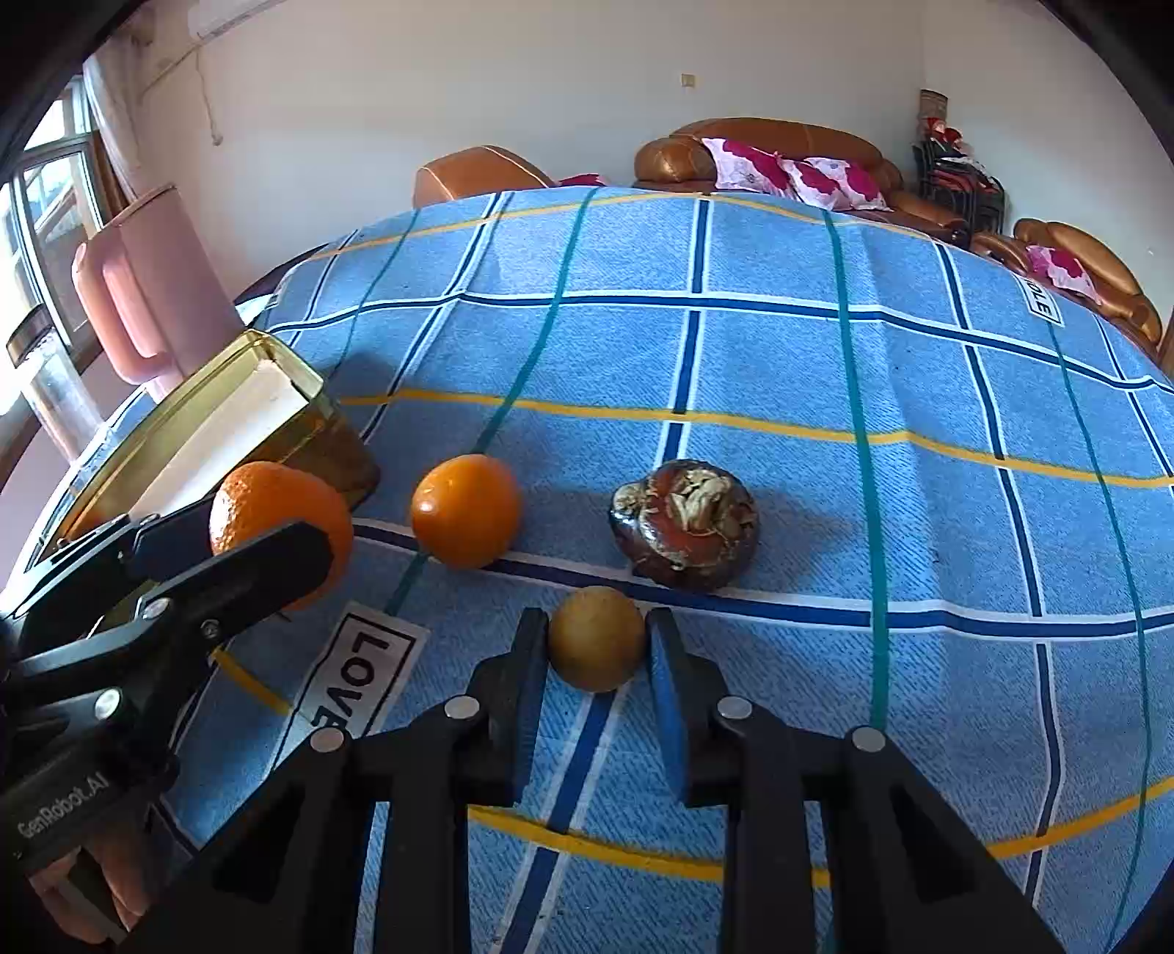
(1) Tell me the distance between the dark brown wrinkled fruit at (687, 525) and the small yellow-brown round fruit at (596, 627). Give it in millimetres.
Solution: Somewhere around 38 millimetres.
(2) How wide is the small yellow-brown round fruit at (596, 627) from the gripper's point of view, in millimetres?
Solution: About 25 millimetres, judging by the image.
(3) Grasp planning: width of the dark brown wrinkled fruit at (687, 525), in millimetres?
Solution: 39 millimetres
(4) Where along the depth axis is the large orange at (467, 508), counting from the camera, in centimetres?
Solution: Approximately 13.0 centimetres.
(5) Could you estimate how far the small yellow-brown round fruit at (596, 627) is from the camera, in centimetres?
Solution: 10.7 centimetres.
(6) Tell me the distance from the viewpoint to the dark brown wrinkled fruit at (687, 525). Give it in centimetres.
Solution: The depth is 12.2 centimetres.
